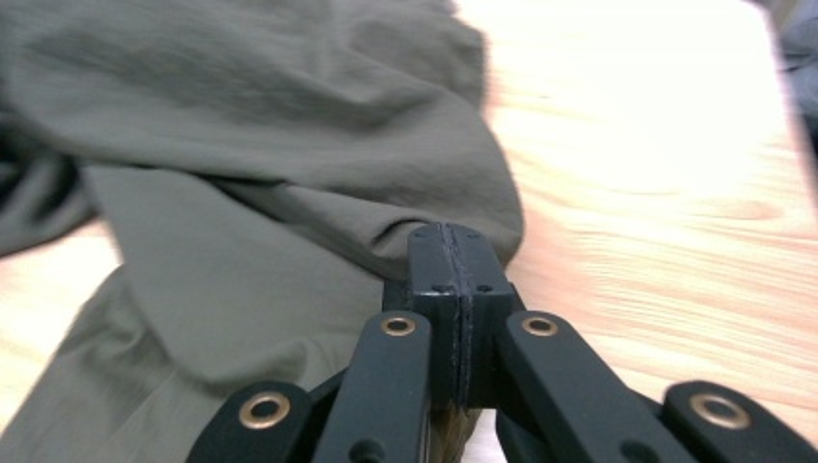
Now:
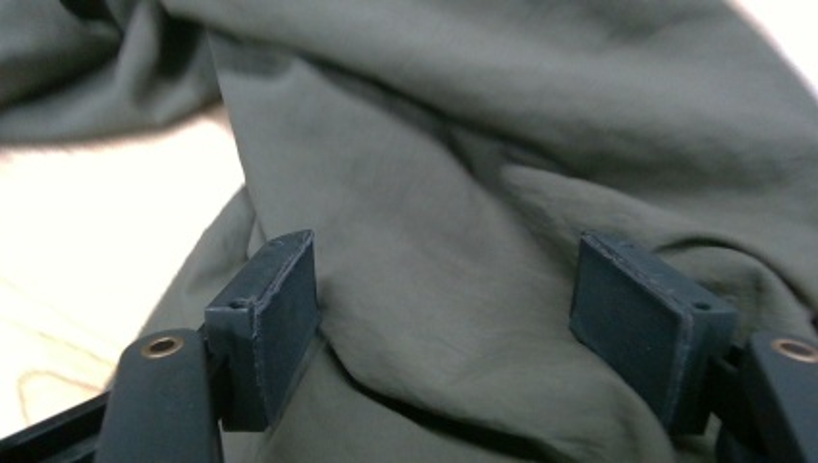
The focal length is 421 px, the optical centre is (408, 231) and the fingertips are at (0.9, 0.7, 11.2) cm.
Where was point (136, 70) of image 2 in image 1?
[35, 199]
